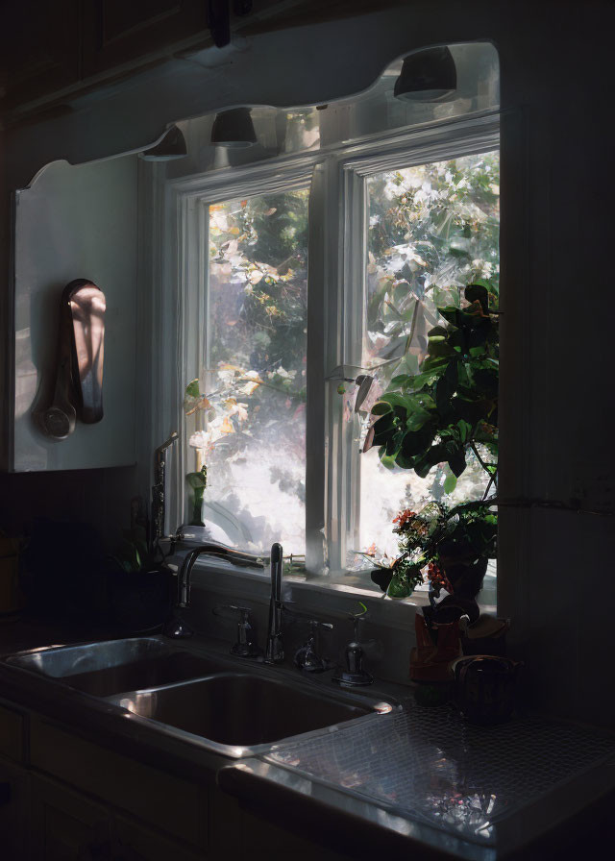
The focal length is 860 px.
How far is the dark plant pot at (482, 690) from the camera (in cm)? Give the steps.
Endpoints: (485, 655), (485, 725)
Actual size: about 11.1 cm
Apparent size = 725 - 655 = 70 px
Distance from the camera = focal length * actual size / apparent size = 860 * 11.1 / 70 = 136.4 cm
